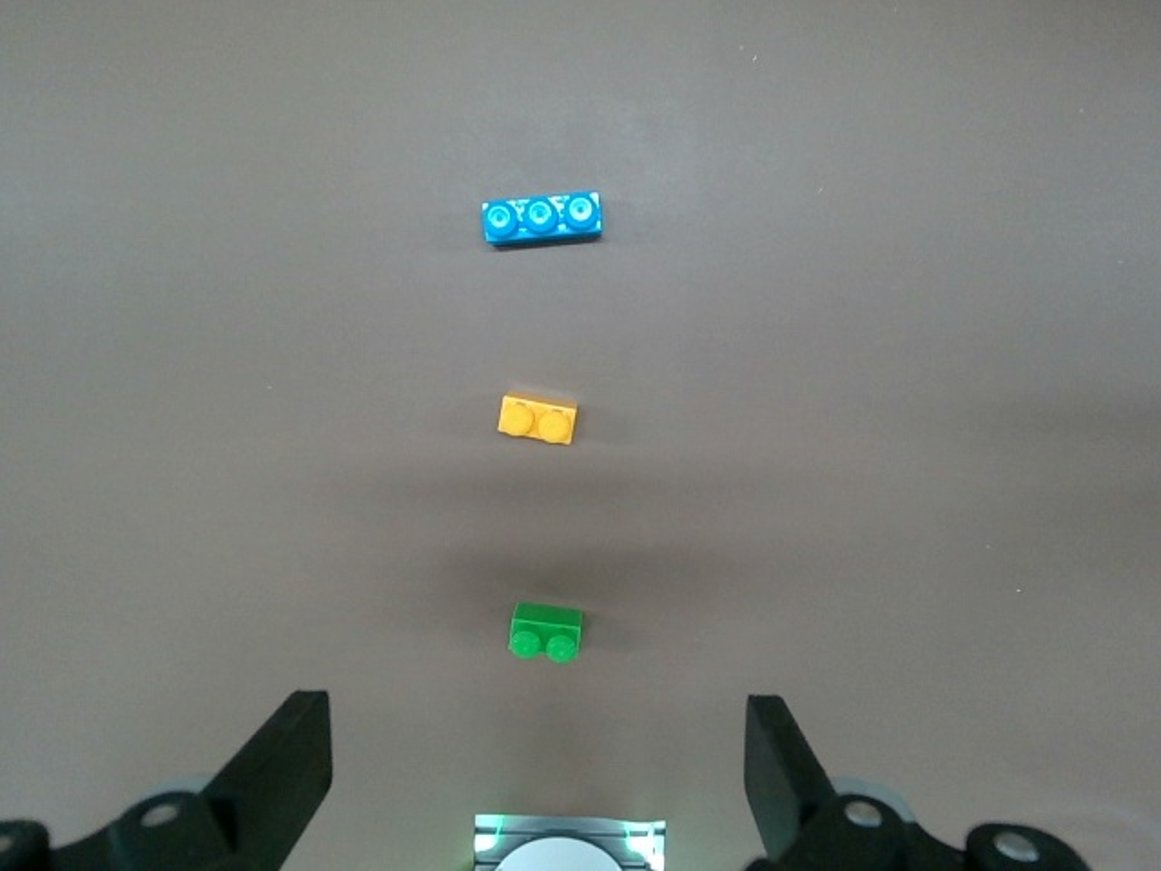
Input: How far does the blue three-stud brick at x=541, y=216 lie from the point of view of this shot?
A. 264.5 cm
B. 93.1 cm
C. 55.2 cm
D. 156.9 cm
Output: C
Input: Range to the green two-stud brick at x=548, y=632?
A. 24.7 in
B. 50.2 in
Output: A
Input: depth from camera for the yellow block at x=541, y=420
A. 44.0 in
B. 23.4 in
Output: B
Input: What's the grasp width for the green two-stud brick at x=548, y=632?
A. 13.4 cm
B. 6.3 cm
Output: B
